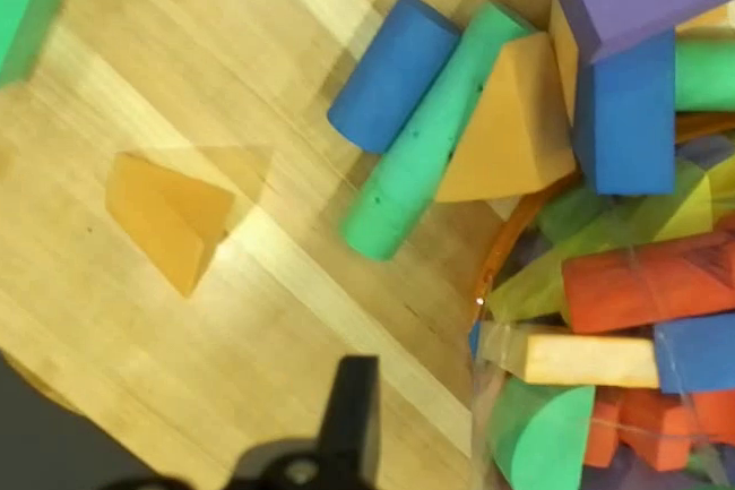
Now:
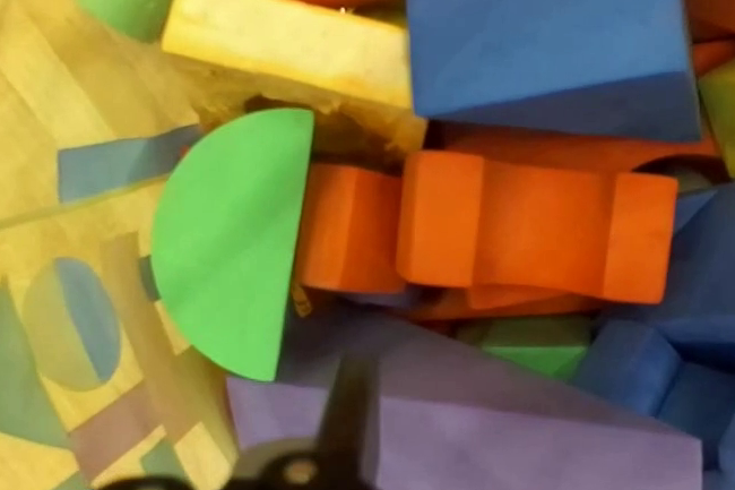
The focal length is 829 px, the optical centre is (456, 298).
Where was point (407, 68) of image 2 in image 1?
[655, 365]
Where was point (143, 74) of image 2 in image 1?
[374, 260]
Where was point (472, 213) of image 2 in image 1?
[688, 432]
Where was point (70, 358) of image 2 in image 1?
out of view
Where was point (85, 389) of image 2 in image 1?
out of view
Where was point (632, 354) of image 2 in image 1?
out of view
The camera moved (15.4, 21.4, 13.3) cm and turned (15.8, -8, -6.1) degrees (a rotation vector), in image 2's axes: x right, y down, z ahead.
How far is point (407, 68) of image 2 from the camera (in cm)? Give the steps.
In image 1: (655, 365)
Lens distortion: small
With the camera's turn undone = (655, 365) rotated by (-15.8, 8, 6.1) degrees = (779, 646)
Shift in y = 646 - 68 = 578 px
Pixels from centre = 646 - 298 = 348 px
Depth = (focal length * move down - pixels from centre * move ahead) / shift = (829 * 21.4 - 348 * 13.3) / 578 = (17740.6 - 4628.4) / 578 = 13112.2 / 578 = 22.7 cm
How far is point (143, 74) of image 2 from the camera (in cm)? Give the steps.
In image 1: (374, 260)
Lens distortion: small
With the camera's turn undone = (374, 260) rotated by (-15.8, 8, 6.1) degrees = (482, 489)
Shift in y = 489 - 74 = 415 px
Pixels from centre = 489 - 298 = 191 px
Depth = (focal length * move down - pixels from centre * move ahead) / shift = (829 * 21.4 - 191 * 13.3) / 415 = (17740.6 - 2540.3) / 415 = 15200.3 / 415 = 36.6 cm
